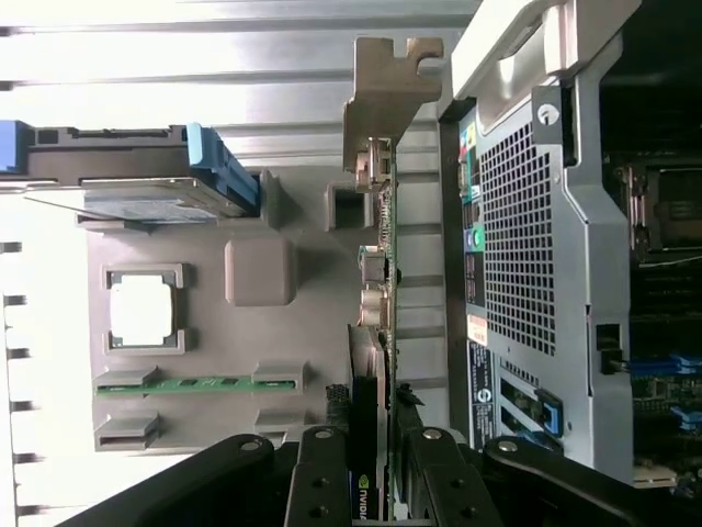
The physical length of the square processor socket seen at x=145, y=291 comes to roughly 6.4 centimetres.
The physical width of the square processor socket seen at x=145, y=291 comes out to 4.6 centimetres.
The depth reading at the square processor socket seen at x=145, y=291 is 30.2 centimetres.
